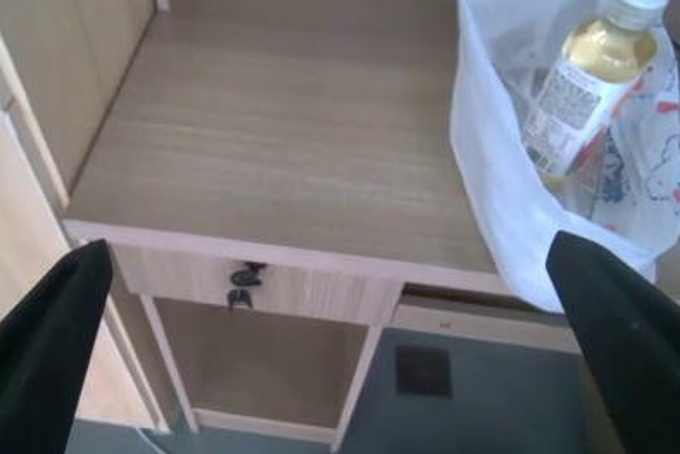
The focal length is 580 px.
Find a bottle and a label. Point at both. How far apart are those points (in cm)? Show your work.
Bottle: pixel (610, 47), depth ≈ 42.7 cm
Label: pixel (579, 97), depth ≈ 45.7 cm
Offset in the image plane ≈ 2.9 cm
Depth offset = 45.7 − 42.7 = 3.0 cm
Distance = √(offset in the image plane² + depth offset²) = √(2.9² + 3.0²) = 4.2 cm
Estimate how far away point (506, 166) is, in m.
0.43
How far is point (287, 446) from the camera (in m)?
1.10
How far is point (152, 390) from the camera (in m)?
0.91
